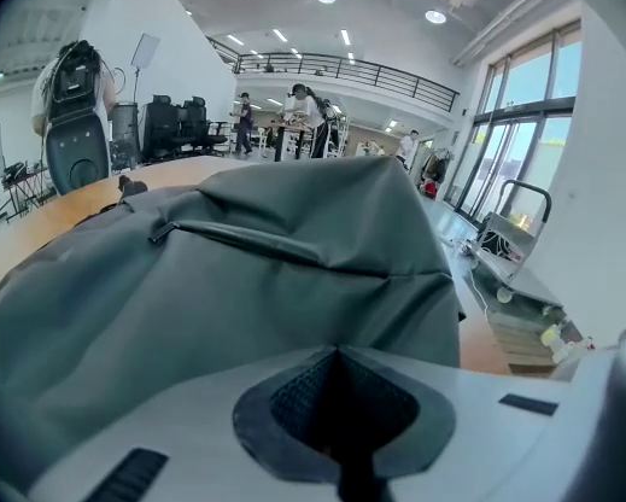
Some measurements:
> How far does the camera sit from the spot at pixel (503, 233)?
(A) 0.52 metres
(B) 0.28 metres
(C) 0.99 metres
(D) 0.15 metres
C
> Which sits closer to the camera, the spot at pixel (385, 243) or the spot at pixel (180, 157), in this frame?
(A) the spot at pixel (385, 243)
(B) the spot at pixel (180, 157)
A
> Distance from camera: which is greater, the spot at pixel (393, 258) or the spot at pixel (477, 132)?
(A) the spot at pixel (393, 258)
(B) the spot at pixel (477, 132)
B
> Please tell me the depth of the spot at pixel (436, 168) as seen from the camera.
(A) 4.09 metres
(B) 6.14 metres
A
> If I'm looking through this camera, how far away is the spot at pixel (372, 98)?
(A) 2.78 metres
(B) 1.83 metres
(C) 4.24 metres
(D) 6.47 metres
C
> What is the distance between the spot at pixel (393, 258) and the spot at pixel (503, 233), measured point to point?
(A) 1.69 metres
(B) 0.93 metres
A
